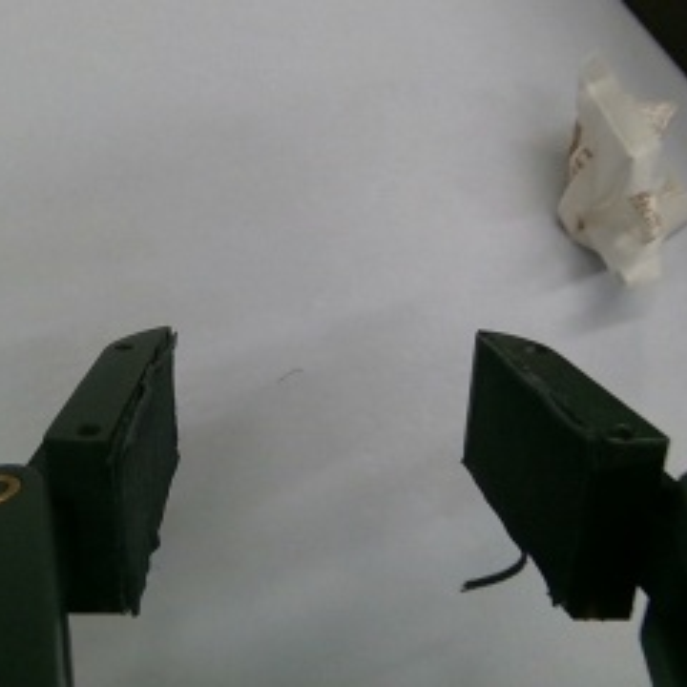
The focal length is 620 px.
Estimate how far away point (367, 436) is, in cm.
13.4
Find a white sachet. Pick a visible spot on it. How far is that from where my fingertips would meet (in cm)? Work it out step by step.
Where the fingertips would meet: at (322, 385), depth ≈ 11.4 cm
White sachet: at (625, 204), depth ≈ 13.8 cm
Ahead = object depth - fingertip depth = 13.8 - 11.4 = 2.4 cm
Right of the fingertips ≈ 7.0 cm
Down from the fingertips ≈ -3.9 cm
Straight-line distance = sqrt(ahead^2 + right^2 + down^2) = sqrt(2.4^2 + 7.0^2 + (-3.9)^2) = 8.4 cm
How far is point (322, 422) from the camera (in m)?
0.134
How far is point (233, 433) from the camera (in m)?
0.132
